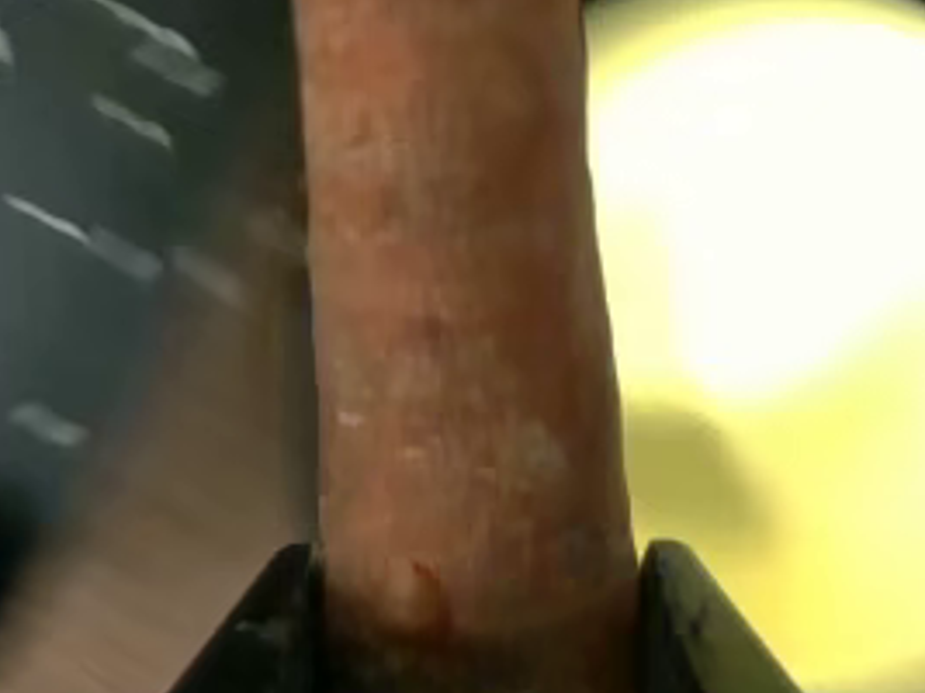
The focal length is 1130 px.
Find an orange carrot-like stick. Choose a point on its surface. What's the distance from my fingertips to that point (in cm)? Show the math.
Where the fingertips would meet: pixel (486, 605), depth ≈ 9.5 cm
Orange carrot-like stick: pixel (476, 538), depth ≈ 8.1 cm
Forward = object depth - fingertip depth = 8.1 - 9.5 = -1.4 cm
Right of the fingertips ≈ -0.1 cm
Down from the fingertips ≈ -1.0 cm
Total distance = sqrt(forward^2 + right^2 + down^2) = sqrt((-1.4)^2 + (-0.1)^2 + (-1.0)^2) = 1.7 cm
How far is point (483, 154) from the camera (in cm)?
8.8
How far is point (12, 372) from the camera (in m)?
0.231
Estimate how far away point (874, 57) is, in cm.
18.7
